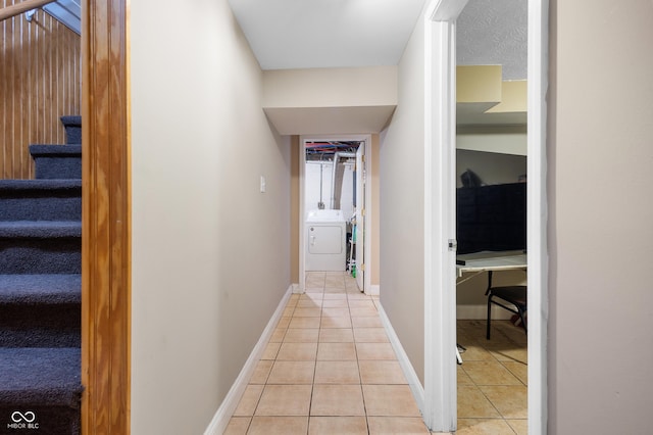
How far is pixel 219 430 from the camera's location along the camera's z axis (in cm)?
141

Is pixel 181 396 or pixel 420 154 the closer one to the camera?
pixel 181 396

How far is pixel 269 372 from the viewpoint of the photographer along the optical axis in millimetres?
2002

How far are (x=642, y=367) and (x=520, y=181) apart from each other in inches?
95.2

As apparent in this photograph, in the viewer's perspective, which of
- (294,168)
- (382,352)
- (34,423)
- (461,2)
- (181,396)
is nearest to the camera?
(34,423)

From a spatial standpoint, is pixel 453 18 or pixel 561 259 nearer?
pixel 561 259

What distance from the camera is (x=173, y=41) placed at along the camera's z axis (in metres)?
1.04

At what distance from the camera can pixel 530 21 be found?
713 mm

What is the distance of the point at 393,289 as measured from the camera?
2.43 m

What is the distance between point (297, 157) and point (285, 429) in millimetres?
3069

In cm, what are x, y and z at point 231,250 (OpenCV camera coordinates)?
(-54, 19, 162)

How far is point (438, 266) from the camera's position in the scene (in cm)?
146

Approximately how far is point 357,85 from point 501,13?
1.01m

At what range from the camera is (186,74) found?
44.6 inches

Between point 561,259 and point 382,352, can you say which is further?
point 382,352

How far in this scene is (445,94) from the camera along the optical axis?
143 centimetres

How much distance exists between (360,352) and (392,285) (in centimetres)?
61

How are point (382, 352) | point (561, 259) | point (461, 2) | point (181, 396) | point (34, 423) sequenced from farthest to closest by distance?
point (382, 352)
point (461, 2)
point (181, 396)
point (34, 423)
point (561, 259)

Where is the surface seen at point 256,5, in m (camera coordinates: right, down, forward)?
(-0.40, -1.21, 1.63)

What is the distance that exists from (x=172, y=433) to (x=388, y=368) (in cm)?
146

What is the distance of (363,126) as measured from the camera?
2.80 metres

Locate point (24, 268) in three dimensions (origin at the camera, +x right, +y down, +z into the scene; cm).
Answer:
(-124, 21, 118)

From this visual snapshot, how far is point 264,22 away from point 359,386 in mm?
2371
